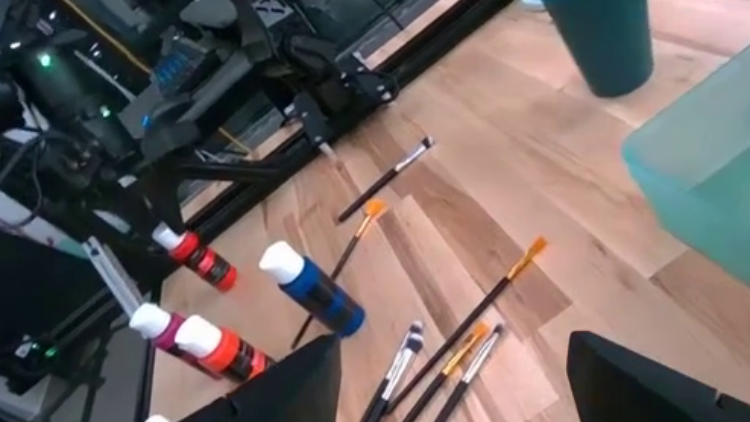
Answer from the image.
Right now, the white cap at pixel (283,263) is 11.2 in from the gripper tips.
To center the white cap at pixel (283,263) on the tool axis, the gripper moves 4.4 in to the left and 2.9 in down.
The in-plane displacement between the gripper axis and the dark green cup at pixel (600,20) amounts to 5.1 in to the right and 3.9 in up.
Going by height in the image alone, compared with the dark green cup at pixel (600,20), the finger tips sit lower.
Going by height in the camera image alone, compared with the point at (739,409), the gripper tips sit higher.
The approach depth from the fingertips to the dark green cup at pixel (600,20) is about 12.5 in.
